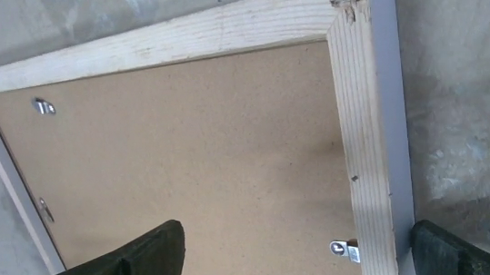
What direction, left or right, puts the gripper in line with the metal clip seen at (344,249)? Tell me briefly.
To grasp the metal clip seen at (344,249), the jaws have to slide right.
